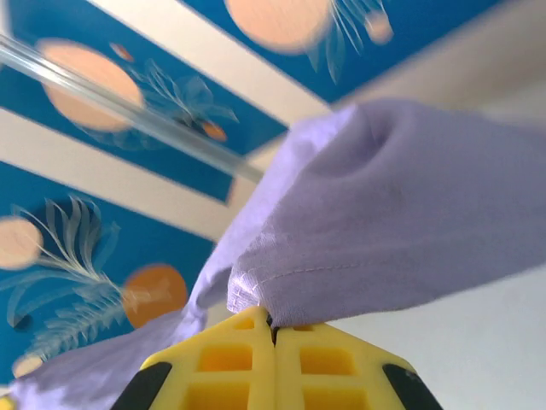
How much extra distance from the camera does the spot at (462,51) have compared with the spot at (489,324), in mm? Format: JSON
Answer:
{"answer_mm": 85}
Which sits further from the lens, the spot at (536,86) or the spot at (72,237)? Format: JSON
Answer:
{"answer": "spot at (72,237)"}
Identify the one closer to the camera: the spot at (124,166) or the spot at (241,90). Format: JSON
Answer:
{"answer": "spot at (241,90)"}
